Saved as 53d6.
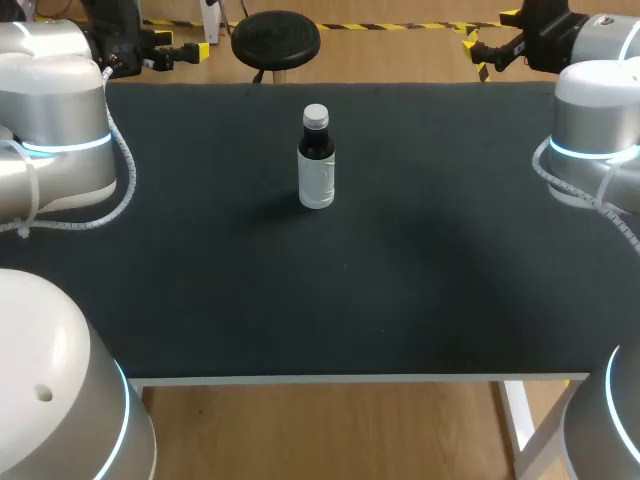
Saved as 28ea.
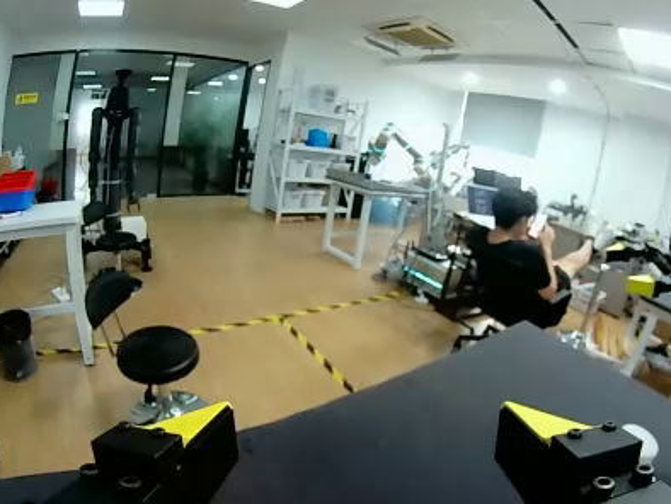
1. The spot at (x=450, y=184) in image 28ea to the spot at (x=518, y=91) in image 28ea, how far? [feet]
Around 7.5ft
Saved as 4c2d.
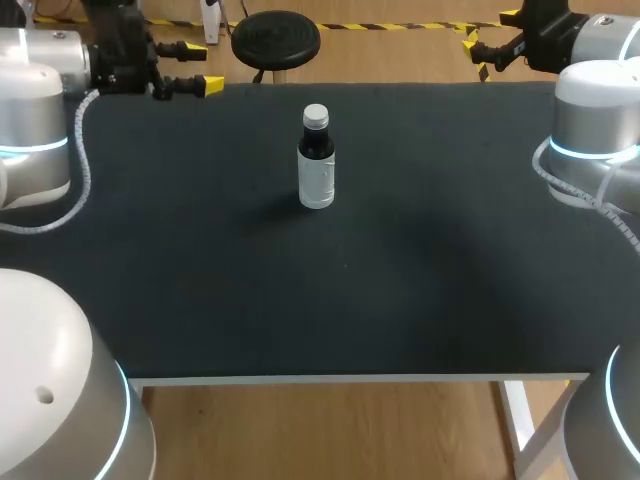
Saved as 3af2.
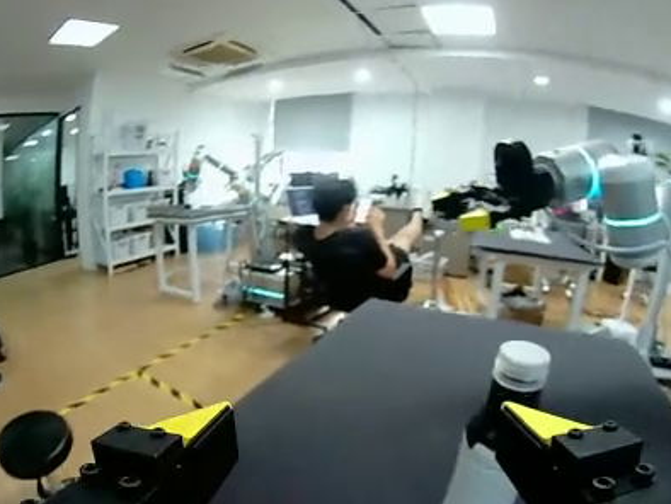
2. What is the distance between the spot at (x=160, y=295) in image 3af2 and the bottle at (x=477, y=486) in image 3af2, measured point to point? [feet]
Around 11.2ft
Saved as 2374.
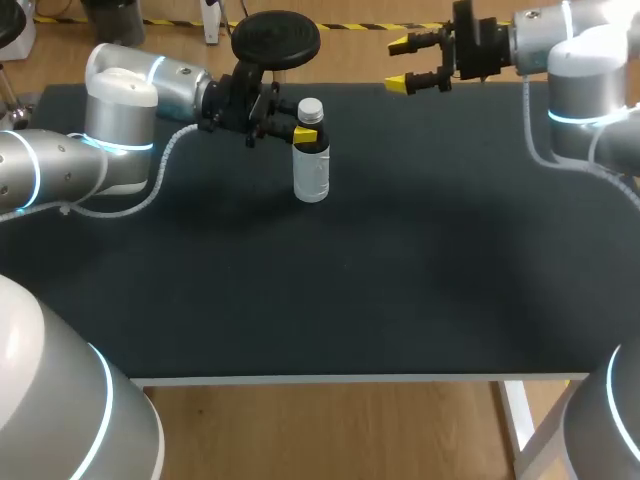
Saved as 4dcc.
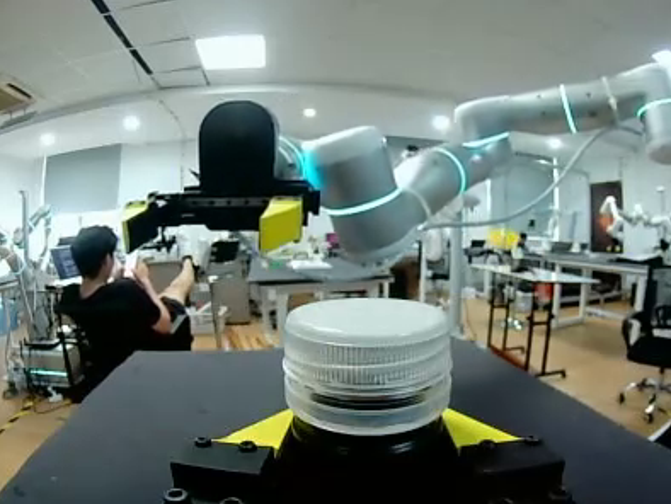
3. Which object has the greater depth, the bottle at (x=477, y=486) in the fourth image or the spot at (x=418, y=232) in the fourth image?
The spot at (x=418, y=232) in the fourth image
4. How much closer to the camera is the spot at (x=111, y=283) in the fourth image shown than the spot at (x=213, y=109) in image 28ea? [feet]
5.0ft
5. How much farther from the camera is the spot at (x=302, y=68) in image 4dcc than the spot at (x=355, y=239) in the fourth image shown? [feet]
3.3ft
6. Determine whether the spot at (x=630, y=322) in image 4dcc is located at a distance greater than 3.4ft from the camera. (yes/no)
Yes
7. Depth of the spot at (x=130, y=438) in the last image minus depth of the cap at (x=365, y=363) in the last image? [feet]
Around 0.9ft
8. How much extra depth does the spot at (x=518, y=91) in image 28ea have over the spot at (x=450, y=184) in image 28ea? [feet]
Around 3.2ft
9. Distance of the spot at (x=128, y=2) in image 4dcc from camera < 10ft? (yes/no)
Yes
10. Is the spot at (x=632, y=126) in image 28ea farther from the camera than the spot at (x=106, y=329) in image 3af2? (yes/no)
Yes
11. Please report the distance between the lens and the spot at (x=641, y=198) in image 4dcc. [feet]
Around 12.3ft
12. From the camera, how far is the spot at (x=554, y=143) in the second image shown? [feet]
Around 12.5ft
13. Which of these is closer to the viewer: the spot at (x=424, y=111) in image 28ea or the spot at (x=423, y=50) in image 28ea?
The spot at (x=423, y=50) in image 28ea
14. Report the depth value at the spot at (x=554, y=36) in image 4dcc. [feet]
Around 6.0ft
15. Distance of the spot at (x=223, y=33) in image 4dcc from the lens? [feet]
Around 6.8ft
